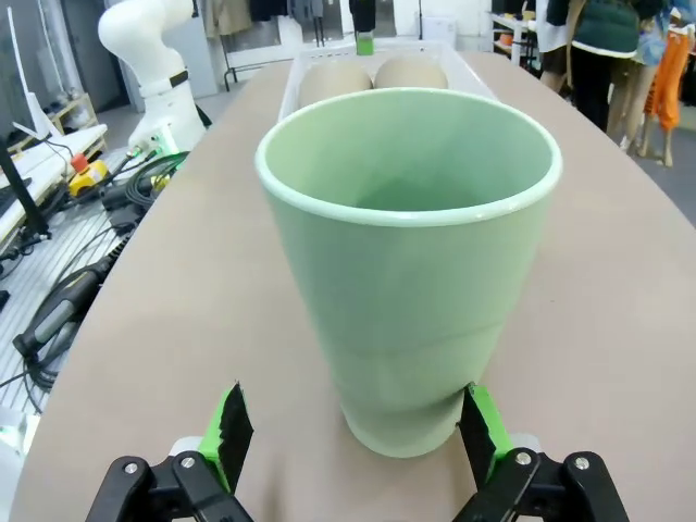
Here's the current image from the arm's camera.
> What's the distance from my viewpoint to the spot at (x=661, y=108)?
Somewhere near 181.0 cm.
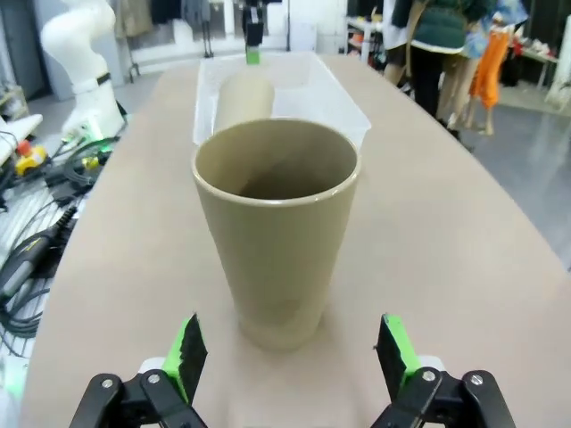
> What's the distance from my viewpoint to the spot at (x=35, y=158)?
Somewhere near 65.9 cm.
